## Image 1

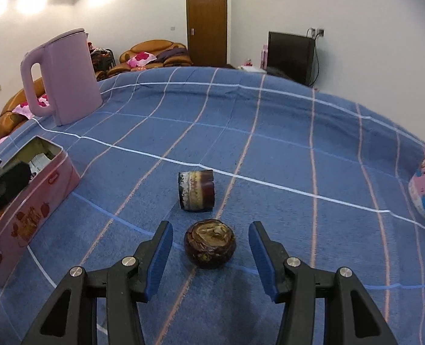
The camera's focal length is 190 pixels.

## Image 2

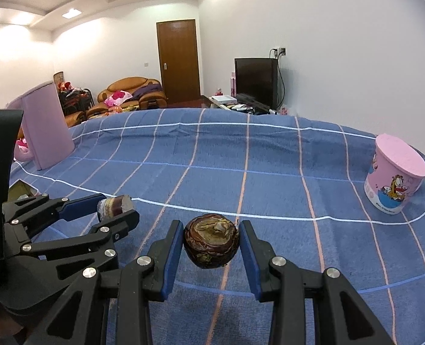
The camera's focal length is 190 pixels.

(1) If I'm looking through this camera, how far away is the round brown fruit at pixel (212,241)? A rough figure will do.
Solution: 11 centimeters
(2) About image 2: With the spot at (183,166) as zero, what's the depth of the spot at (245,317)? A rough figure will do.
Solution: -19 centimeters
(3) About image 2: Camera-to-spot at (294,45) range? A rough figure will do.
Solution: 109 centimeters
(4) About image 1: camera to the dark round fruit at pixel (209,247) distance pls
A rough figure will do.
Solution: 12 centimeters
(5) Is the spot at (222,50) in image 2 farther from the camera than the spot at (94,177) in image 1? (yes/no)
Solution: yes
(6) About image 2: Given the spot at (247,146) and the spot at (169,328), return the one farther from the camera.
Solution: the spot at (247,146)
